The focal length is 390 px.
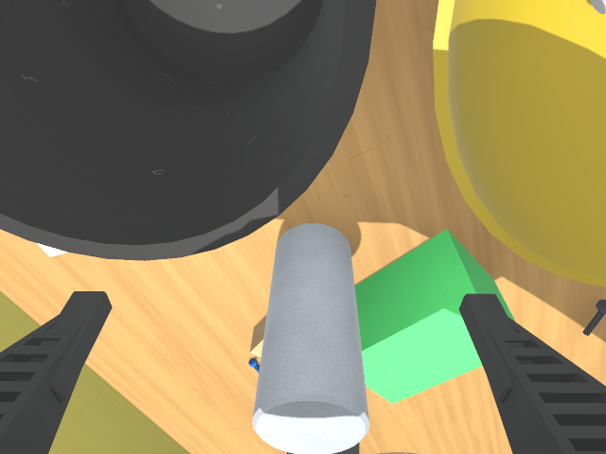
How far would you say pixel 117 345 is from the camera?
212mm

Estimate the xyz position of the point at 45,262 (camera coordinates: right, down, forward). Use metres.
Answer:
(-0.118, 0.016, 0.177)

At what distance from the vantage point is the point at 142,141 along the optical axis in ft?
0.270

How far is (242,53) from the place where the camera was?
0.387 feet

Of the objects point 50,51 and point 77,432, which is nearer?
point 50,51

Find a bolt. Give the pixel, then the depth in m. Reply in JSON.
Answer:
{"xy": [254, 364], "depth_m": 0.212}

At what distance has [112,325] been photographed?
0.665 feet

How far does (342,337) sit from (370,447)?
0.203 m

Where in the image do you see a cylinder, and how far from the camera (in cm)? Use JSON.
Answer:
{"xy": [311, 348], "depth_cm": 10.9}

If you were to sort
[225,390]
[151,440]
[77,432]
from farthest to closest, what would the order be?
[151,440] → [77,432] → [225,390]

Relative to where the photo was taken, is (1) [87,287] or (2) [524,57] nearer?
(2) [524,57]

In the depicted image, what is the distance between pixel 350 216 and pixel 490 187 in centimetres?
5.8

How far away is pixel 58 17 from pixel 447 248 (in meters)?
0.140

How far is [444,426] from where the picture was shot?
0.253 meters

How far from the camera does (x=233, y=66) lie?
12.0 cm

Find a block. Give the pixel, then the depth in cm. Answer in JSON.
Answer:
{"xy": [419, 318], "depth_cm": 14.1}

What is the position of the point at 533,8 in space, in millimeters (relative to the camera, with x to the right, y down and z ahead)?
(64, -61, 108)

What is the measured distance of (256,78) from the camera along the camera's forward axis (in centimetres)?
12.1

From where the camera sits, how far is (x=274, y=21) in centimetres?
11.2

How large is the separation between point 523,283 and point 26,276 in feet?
0.757
